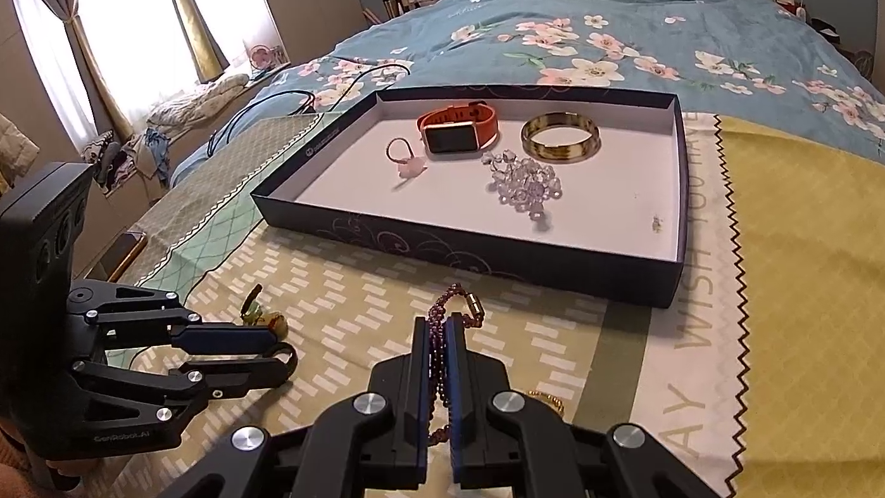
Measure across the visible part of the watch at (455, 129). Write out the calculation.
Physical size ≈ 6.2 cm
Opposite edges: (422, 135), (497, 123)
Apparent size = sqrt((497 - 422)^2 + (135 - 123)^2) = 76 px
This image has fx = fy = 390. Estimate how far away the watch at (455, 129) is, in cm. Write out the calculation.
Depth = focal length * physical size / apparent size = 390 * 6.2 / 76 = 31.8 cm
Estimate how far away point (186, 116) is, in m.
1.808
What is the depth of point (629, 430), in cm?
6.6
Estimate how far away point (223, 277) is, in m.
0.268
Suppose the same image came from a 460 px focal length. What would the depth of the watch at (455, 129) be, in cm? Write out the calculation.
Depth = focal length * physical size / apparent size = 460 * 6.2 / 76 = 37.5 cm
